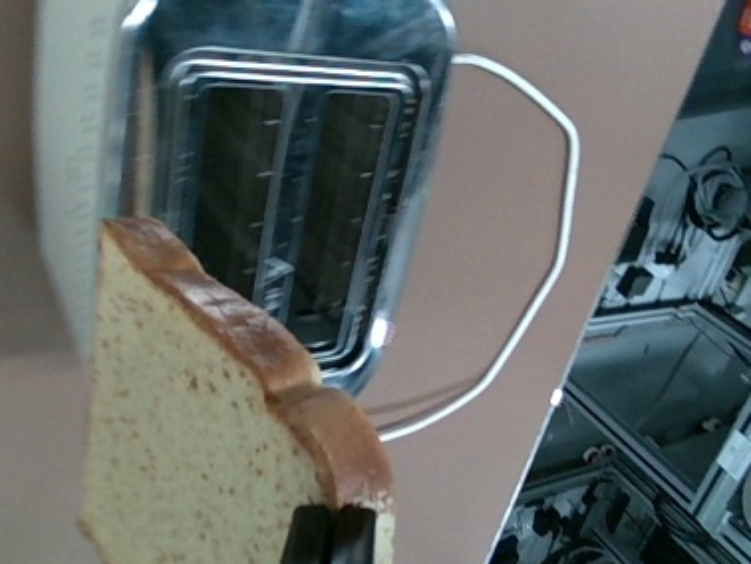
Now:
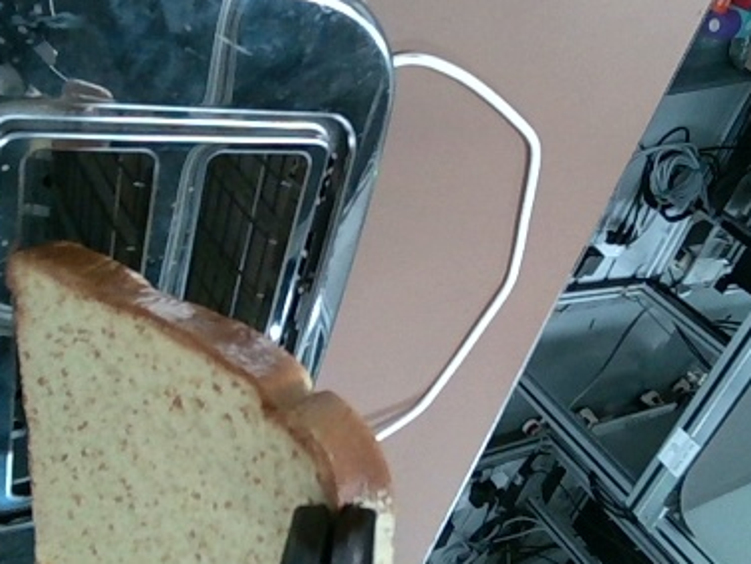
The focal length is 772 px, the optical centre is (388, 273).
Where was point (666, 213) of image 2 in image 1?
[713, 232]
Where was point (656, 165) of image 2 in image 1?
[700, 185]
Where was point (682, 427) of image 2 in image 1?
[739, 430]
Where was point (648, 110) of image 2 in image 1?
[674, 104]
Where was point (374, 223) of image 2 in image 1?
[435, 206]
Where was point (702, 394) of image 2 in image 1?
out of view
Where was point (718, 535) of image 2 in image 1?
out of view
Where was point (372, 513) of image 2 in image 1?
on the gripper
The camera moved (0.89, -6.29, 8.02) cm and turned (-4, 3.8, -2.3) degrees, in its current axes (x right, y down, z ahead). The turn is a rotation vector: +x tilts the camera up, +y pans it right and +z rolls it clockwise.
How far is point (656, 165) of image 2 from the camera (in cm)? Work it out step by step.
Same point in image 1: (700, 185)
Lens distortion: small
With the camera's turn undone = (700, 185) rotated by (4, -3.8, 2.3) degrees = (649, 144)
Parallax in y = 144 - 165 = -21 px
Pixels from centre = 144 - 273 = -129 px
Depth = (focal length × move down - pixels from centre × move ahead) / parallax = (772 × (-6.29) - (-129) × 8.02) / (-21) = (-4855.88 - (-1034.58)) / (-21) = -3821.3 / (-21) = 182.0 cm
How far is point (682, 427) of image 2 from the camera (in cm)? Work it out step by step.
Same point in image 1: (739, 430)
Lens distortion: small
With the camera's turn undone = (739, 430) rotated by (4, -3.8, 2.3) degrees = (670, 383)
Parallax in y = 383 - 427 = -44 px
Pixels from centre = 383 - 273 = 110 px
Depth = (focal length × move down - pixels from centre × move ahead) / parallax = (772 × (-6.29) - 110 × 8.02) / (-44) = (-4855.88 - 882.2) / (-44) = -5738.08 / (-44) = 130.4 cm
